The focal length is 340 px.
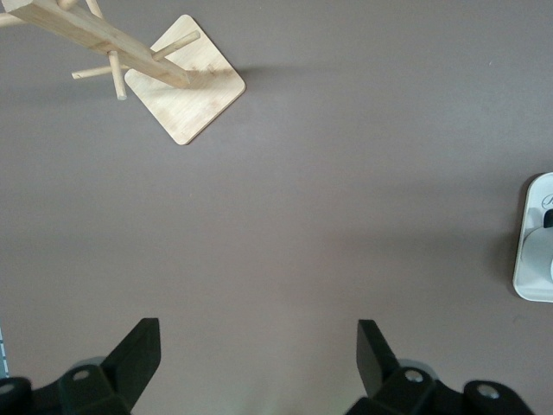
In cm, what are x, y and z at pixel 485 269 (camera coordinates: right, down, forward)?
(36.1, 10.2, 58.2)

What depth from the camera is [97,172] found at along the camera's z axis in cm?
63.1

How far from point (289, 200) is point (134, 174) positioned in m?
0.293

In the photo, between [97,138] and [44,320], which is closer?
[97,138]

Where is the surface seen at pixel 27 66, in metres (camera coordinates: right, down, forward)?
(-0.462, -0.266, 0.609)

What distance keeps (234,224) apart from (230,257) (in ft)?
0.210

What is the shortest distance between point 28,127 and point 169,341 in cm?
49.7

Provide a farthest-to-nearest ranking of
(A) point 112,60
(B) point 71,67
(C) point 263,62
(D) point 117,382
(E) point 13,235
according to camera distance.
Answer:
(E) point 13,235 > (B) point 71,67 > (C) point 263,62 > (A) point 112,60 > (D) point 117,382

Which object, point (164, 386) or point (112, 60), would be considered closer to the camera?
point (112, 60)

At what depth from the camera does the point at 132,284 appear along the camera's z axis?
66.4 cm

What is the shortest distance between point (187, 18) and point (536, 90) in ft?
1.892

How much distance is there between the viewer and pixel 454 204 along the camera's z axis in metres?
0.569

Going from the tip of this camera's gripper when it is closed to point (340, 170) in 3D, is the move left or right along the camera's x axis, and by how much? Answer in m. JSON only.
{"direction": "right", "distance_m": 0.117}

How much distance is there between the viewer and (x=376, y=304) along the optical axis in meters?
0.615

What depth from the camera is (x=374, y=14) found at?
1.745 ft

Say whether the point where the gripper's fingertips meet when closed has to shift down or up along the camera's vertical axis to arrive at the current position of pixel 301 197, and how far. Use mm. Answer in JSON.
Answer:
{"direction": "up", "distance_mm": 86}

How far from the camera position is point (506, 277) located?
1.904ft

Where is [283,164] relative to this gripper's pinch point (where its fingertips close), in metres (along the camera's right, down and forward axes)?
(0.018, -0.144, 0.425)

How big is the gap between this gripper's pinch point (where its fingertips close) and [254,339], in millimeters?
527

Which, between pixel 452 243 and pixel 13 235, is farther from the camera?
pixel 13 235

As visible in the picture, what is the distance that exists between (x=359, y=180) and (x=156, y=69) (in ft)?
1.185

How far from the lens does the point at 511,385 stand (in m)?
0.613

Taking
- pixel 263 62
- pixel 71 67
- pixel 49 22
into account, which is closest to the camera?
pixel 49 22

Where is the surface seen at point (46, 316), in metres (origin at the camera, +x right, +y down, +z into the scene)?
(-0.492, 0.221, 0.700)

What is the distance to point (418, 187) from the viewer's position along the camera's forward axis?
57.1 cm

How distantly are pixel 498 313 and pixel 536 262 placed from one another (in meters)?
0.125

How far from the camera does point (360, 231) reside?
0.594 meters
